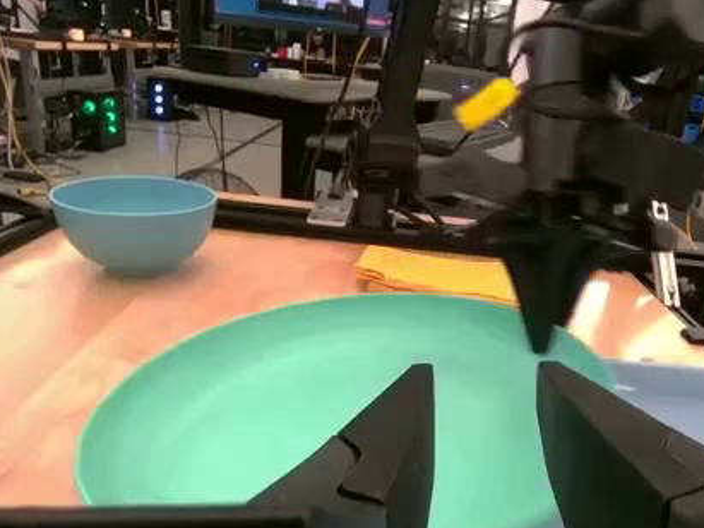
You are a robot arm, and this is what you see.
- Is it pixel 208,47 or pixel 326,198 that's closer to the camera? Tell me briefly.
- Going with pixel 326,198.
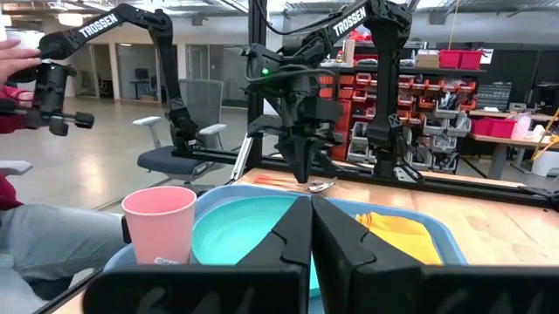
- Is it pixel 241,16 or pixel 274,80 that's closer to the camera? Tell me briefly.
- Going with pixel 274,80.
